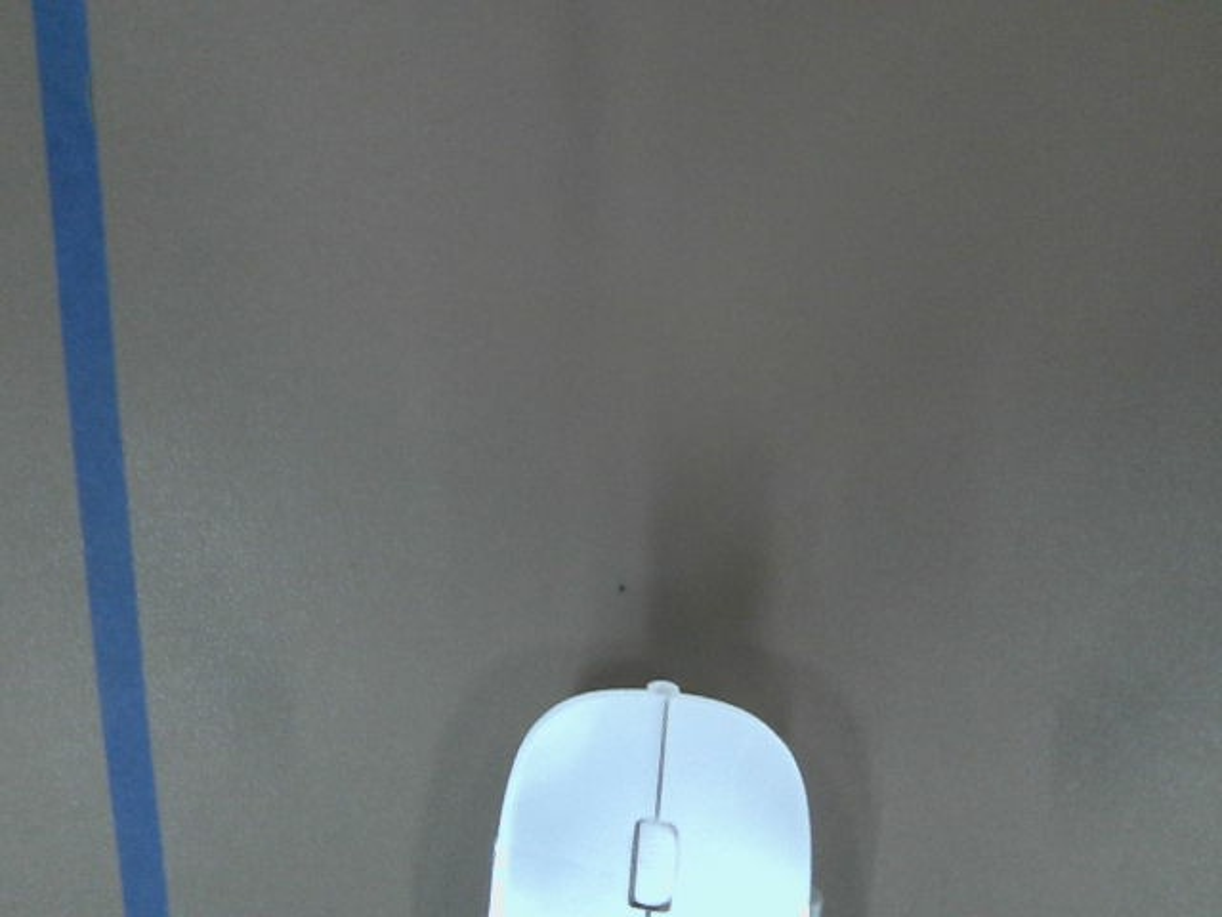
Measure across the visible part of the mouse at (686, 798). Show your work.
Real size ≈ 5.7 cm
Opposite edges: (505, 798), (806, 798)
Apparent size = 806 - 505 = 301 px
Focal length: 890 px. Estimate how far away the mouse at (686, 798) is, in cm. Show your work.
Depth = focal length × real size / apparent size = 890 × 5.7 / 301 = 16.9 cm
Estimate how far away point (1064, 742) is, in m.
0.180
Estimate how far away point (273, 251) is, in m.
0.172
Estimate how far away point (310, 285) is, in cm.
17.2
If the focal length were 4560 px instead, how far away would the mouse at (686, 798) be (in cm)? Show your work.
Depth = focal length × real size / apparent size = 4560 × 5.7 / 301 = 86.4 cm
